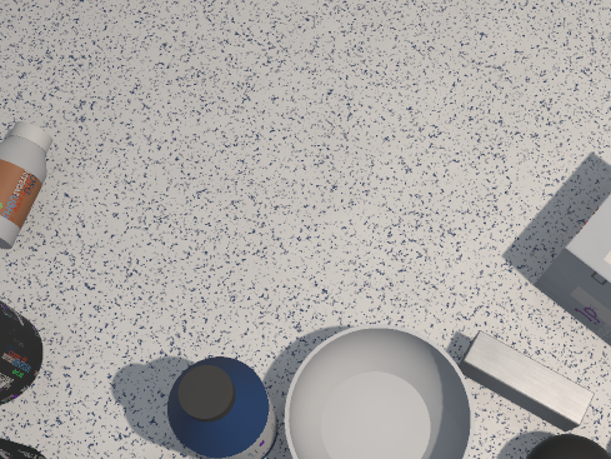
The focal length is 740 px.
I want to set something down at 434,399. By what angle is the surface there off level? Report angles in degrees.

47

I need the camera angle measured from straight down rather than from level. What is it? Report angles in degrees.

23

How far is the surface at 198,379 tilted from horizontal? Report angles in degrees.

0

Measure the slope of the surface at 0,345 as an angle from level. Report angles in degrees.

90

